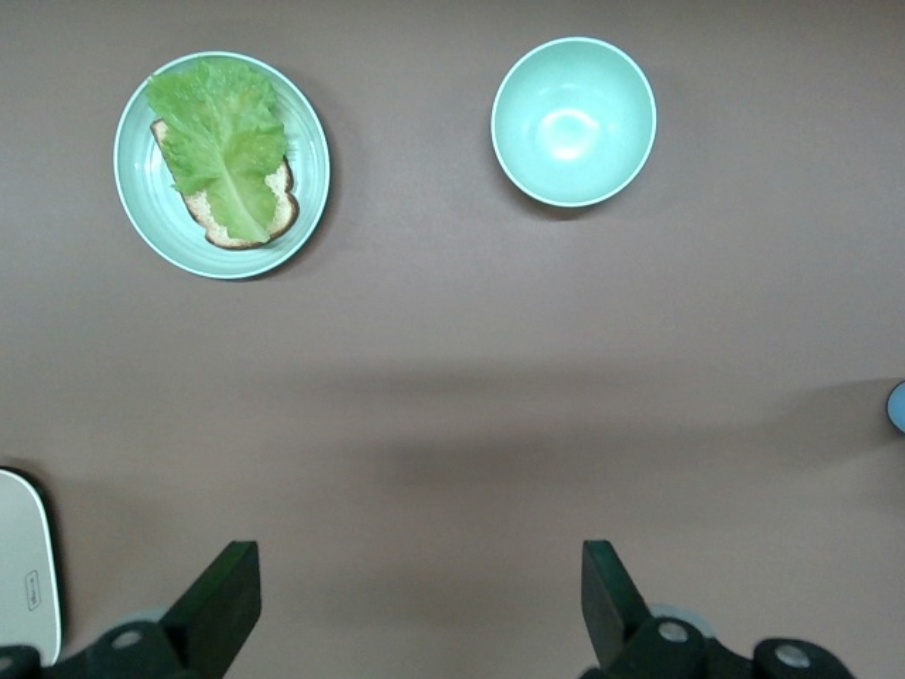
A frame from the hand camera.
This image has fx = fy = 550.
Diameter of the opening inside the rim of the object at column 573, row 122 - 12.5 cm
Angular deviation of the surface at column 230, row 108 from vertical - 82 degrees
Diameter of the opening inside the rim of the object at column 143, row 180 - 19.2 cm
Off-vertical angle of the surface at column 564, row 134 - 85 degrees
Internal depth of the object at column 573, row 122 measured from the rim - 4.3 cm
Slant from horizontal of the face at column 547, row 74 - 48 degrees
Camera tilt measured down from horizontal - 82 degrees
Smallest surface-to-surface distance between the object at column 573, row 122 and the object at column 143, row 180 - 14.8 cm
